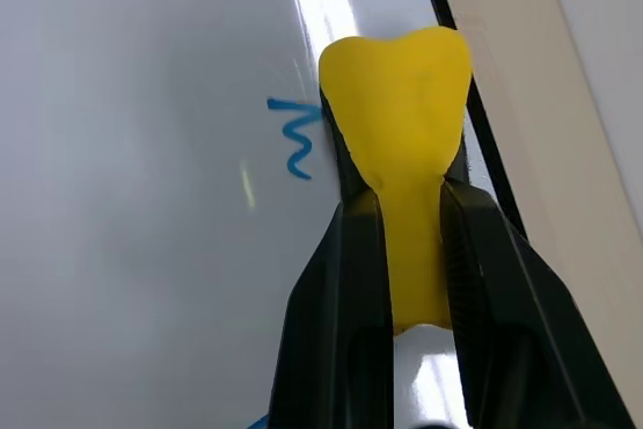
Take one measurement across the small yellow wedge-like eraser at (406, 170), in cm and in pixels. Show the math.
Real size ≈ 6.3 cm
Edge pixels: (391, 40), (424, 322)
Size in the image = √((424 - 391)² + (322 - 40)²) = 284 px
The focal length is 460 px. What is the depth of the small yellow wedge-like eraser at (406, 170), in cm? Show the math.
Depth = focal length × real size / size in the image = 460 × 6.3 / 284 = 10.2 cm
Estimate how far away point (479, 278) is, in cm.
6.7
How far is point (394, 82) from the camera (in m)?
0.104
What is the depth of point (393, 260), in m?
0.093
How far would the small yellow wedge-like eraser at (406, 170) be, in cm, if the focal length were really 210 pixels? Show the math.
Depth = focal length × real size / size in the image = 210 × 6.3 / 284 = 4.7 cm
